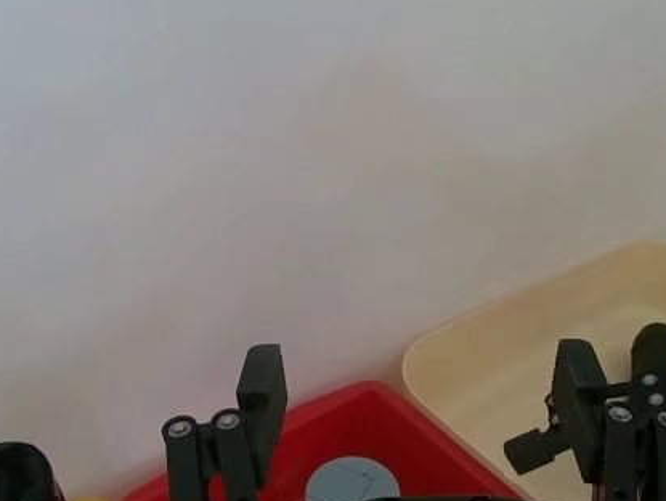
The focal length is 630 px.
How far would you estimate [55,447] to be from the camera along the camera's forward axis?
0.311 metres

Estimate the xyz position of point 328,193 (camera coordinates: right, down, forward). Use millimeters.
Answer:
(-2, -31, 363)

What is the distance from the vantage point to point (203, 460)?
148 millimetres

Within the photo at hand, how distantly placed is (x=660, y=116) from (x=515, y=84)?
0.212 meters

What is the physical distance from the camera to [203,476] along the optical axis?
0.145 m

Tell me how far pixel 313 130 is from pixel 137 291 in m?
0.121

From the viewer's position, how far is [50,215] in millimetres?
274

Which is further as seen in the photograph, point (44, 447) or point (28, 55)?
point (44, 447)

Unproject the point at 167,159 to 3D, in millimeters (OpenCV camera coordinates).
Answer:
(-73, -40, 297)

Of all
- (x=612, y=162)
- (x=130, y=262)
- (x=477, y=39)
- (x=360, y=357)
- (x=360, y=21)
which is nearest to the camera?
(x=130, y=262)

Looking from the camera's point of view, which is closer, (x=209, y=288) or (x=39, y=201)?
(x=39, y=201)

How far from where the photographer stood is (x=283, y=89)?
322mm

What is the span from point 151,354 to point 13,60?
0.477ft

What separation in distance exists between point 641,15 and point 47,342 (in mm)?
461

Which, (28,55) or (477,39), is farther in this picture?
(477,39)

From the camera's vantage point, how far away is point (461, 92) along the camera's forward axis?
1.310 ft

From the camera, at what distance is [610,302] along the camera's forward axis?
63.8 centimetres

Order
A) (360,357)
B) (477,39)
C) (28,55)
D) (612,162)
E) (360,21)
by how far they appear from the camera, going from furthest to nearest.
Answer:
(612,162) > (360,357) > (477,39) > (360,21) > (28,55)

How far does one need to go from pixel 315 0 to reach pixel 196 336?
178mm

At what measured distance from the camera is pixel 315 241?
37.0cm

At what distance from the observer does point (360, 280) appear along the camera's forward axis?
0.407m

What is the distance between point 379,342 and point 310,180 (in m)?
0.143

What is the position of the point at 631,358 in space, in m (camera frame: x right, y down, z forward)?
(0.295, 0.106, 0.591)
